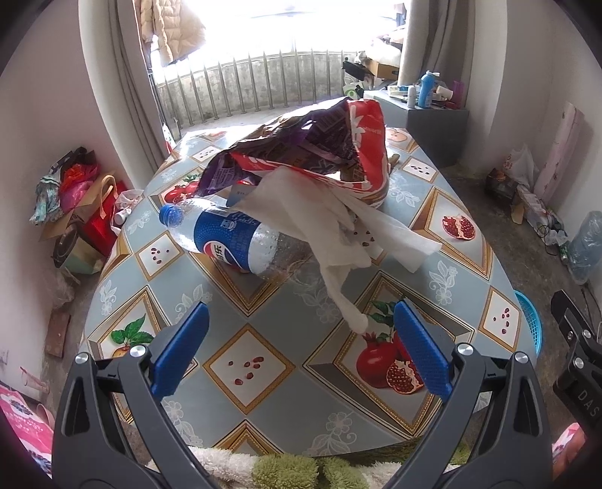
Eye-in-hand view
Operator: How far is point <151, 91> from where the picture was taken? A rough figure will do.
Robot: About 86 cm
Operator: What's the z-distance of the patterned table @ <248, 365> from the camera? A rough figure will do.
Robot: About 19 cm
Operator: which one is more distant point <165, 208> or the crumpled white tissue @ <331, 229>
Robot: Point <165, 208>
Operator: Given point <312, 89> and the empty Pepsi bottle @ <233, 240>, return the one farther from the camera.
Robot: Point <312, 89>
